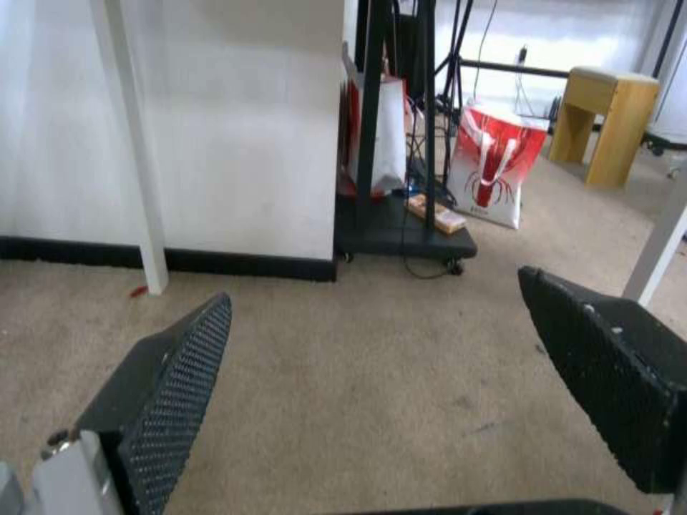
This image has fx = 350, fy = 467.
Need to know the nearer one: pixel x=455, y=168 or pixel x=15, y=445. Answer: Pixel x=15, y=445
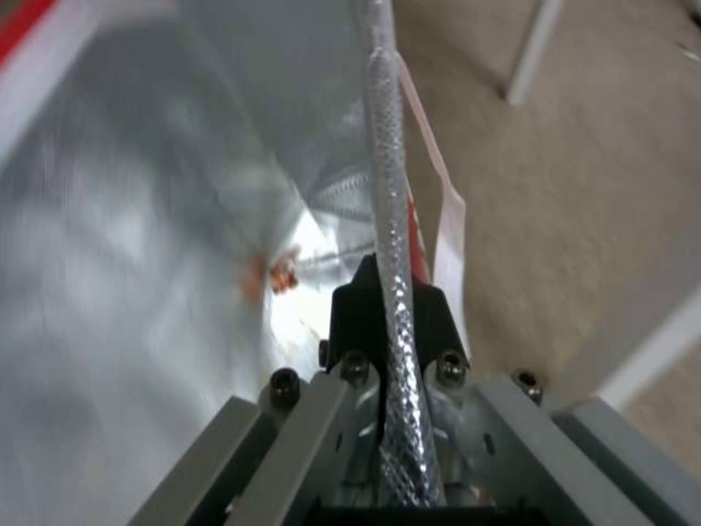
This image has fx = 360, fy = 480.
Need to know the nearer one: pixel x=588, y=278 or pixel x=651, y=150. Answer: Pixel x=588, y=278
